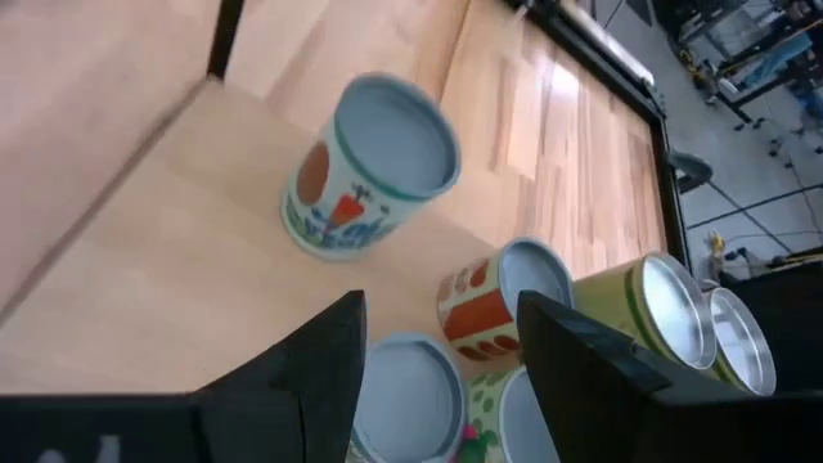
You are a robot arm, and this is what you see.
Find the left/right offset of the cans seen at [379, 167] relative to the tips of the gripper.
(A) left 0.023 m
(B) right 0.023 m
A
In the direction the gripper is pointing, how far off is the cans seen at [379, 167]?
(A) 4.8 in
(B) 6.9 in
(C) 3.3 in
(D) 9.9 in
C
